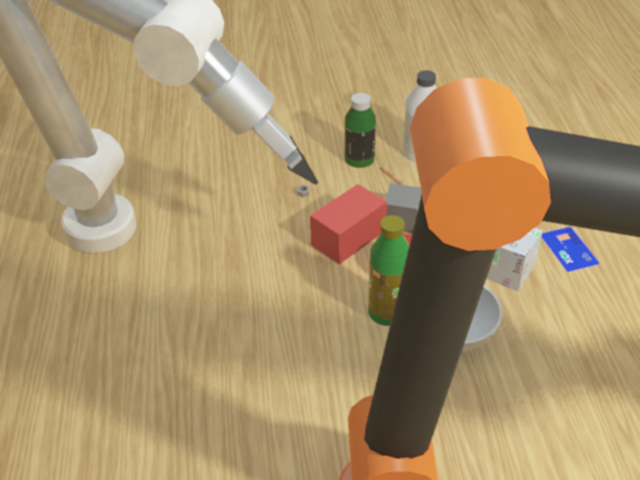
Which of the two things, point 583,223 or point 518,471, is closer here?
point 583,223

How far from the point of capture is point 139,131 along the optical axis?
1499 mm

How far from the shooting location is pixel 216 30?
1.03 metres

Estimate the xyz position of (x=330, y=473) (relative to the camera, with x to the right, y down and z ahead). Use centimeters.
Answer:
(1.2, 27.4, 99.5)

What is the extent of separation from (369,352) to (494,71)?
2.418 feet

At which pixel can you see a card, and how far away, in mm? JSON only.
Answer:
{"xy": [569, 249], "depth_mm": 1263}

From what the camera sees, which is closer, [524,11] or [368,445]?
[368,445]

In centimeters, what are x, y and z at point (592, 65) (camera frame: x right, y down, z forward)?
(52.5, -33.6, 163.5)

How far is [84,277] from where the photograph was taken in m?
1.24

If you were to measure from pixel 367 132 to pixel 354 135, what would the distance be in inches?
0.85

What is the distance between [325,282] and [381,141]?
351mm

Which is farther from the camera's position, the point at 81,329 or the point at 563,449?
the point at 81,329

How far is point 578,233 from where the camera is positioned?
4.230 feet

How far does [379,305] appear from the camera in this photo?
1136 millimetres

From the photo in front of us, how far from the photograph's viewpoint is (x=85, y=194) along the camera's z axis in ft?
3.93

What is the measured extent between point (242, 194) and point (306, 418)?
44.6 cm

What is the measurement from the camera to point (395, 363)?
75.6 centimetres

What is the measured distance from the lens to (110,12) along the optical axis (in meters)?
0.99

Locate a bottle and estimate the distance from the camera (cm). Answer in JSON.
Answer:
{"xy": [386, 269], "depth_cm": 108.6}
